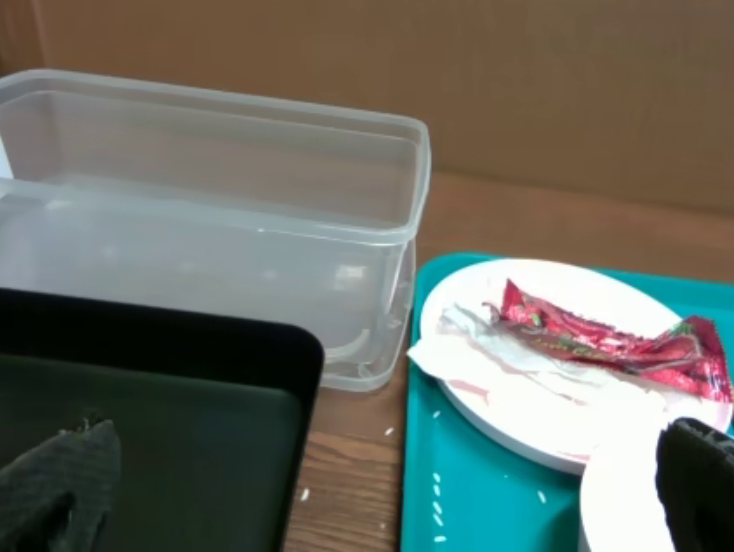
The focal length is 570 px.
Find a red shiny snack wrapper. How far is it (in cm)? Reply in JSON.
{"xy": [677, 359], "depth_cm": 30.5}
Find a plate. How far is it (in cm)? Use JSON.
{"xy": [585, 291], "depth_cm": 41.3}
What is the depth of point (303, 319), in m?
0.315
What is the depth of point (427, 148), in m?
0.381
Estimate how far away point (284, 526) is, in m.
0.238
